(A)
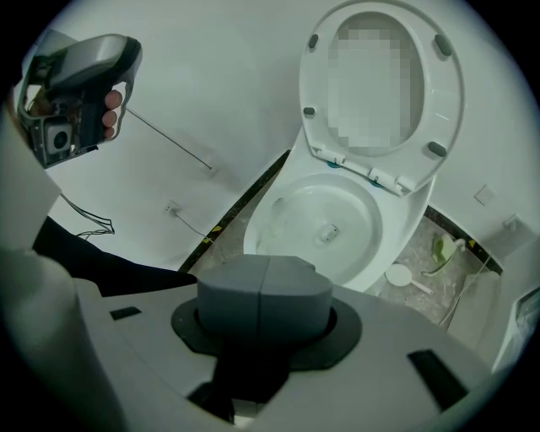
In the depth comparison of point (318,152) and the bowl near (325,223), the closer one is point (318,152).
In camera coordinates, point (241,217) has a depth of 92.8 cm.
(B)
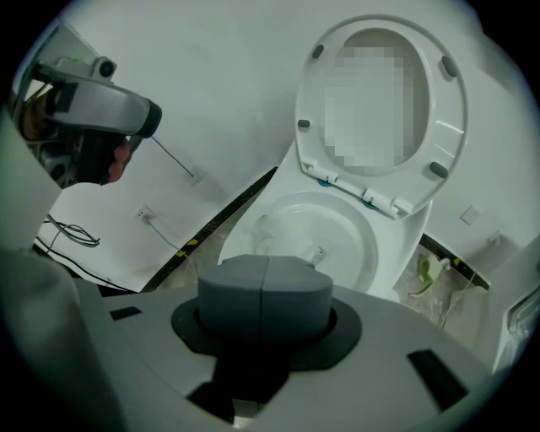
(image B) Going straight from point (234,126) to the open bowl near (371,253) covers 86.0 cm.
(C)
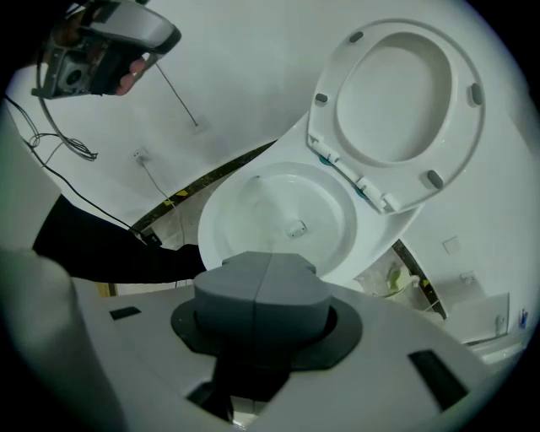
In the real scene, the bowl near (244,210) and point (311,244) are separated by 24.6 cm, point to point.
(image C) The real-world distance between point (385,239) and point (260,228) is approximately 34.6 cm.
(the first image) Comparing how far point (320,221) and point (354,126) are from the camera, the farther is point (320,221).
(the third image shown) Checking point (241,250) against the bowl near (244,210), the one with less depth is point (241,250).
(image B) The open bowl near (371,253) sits 24.1 cm from the camera.
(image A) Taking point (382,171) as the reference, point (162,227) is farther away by 37.4 cm.
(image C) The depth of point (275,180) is 41.0 cm.
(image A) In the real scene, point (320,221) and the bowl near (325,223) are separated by 3.0 cm, point to point.
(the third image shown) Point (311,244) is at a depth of 41.6 cm.
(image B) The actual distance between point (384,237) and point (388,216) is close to 6.0 cm.
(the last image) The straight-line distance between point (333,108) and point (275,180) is 26.4 cm.
